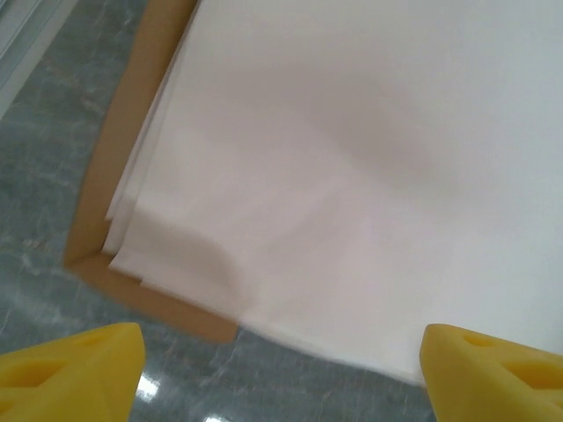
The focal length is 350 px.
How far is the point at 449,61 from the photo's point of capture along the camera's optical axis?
0.132 metres

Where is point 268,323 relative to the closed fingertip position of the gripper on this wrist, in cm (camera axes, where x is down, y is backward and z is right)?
(1.1, -4.6, -0.5)

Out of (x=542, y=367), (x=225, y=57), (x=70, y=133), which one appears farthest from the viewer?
(x=70, y=133)

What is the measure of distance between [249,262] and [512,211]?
0.105 metres

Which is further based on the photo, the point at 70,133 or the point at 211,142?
the point at 70,133

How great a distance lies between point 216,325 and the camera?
5.15 inches

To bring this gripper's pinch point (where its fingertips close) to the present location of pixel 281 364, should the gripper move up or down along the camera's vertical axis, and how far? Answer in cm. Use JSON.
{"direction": "down", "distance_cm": 4.3}

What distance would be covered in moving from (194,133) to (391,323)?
0.356 ft

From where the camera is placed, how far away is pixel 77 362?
6.9cm

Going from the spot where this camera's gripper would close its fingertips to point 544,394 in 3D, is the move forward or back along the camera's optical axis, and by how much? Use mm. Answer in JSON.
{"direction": "back", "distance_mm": 35}

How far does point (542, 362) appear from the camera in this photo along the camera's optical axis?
0.070 metres

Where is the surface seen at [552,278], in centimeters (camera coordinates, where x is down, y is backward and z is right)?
(2.6, -13.3, 10.7)

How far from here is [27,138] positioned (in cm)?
16.4

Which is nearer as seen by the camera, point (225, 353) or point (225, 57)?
point (225, 57)

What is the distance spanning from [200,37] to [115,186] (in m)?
0.065

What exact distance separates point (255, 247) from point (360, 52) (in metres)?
0.086

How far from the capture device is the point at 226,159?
134mm

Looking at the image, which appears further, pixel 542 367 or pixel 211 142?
pixel 211 142

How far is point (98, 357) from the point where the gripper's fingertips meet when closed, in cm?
4.4

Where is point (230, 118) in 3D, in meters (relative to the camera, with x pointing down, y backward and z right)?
(-0.036, -0.133, -0.018)

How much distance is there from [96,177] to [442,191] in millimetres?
129

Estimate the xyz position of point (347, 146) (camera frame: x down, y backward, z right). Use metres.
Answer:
(-0.025, -0.135, 0.028)

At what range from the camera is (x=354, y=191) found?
0.446ft

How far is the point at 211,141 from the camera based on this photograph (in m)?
0.134

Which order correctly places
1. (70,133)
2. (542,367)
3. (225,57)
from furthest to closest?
(70,133) > (225,57) > (542,367)

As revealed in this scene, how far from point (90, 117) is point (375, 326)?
0.525 feet

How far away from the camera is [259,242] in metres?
0.137
